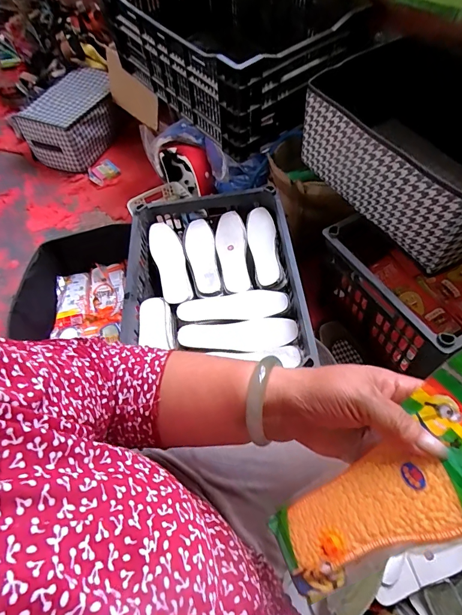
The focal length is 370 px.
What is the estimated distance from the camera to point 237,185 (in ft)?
3.515

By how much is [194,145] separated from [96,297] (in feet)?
1.850

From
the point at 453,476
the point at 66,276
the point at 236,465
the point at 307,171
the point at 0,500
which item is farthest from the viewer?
the point at 66,276

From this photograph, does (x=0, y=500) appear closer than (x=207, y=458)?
Yes

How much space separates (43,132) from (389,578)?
1.770 m

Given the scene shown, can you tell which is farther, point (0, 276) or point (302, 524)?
point (0, 276)

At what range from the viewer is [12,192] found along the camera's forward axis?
5.205 feet

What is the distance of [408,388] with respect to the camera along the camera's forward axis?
272 mm

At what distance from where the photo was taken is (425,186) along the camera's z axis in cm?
58.9

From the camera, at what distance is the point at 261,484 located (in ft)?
1.242

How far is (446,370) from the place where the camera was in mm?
258

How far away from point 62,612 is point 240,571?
0.162m

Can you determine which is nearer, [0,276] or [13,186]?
[0,276]

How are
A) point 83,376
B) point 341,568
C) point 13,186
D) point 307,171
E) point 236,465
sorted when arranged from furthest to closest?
1. point 13,186
2. point 307,171
3. point 236,465
4. point 83,376
5. point 341,568

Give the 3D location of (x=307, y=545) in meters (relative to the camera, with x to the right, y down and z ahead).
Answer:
(0.057, 0.176, 0.272)

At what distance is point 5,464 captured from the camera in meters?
0.189

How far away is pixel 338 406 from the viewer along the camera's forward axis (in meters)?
0.257

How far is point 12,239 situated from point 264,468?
4.725 feet

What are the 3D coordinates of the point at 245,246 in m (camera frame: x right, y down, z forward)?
(0.034, -0.142, 0.857)

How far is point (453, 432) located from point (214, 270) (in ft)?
2.099

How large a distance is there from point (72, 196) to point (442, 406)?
1.484m

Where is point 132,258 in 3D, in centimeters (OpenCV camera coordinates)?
(-21.3, -10.6, 79.7)

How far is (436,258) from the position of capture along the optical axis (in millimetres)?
655
